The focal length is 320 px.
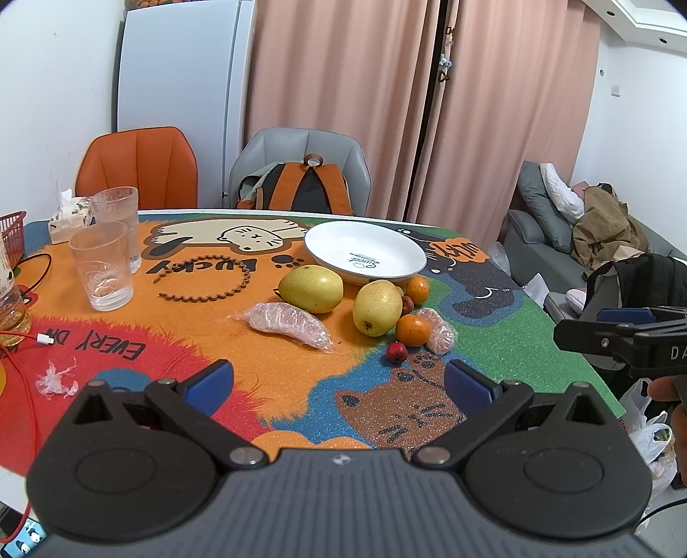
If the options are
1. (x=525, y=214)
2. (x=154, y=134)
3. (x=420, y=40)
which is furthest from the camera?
(x=525, y=214)

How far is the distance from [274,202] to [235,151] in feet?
1.446

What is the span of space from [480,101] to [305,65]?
1.056 m

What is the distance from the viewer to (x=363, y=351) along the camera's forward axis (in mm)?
369

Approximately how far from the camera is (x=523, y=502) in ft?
0.133

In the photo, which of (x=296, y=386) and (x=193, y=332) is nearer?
(x=296, y=386)

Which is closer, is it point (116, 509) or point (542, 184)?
point (116, 509)

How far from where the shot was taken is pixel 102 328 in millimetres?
317

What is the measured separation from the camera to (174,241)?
0.530 meters

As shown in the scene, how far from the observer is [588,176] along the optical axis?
198.6 cm

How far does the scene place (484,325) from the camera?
450 millimetres

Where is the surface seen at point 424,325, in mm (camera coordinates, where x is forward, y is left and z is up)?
(373, -101, -48)

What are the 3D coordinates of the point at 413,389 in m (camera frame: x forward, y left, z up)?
(0.329, -0.080, -0.113)

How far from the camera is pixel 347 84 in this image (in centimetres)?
145.5

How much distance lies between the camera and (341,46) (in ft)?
4.379

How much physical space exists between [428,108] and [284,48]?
0.876 metres

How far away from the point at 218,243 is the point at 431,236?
47.2 cm
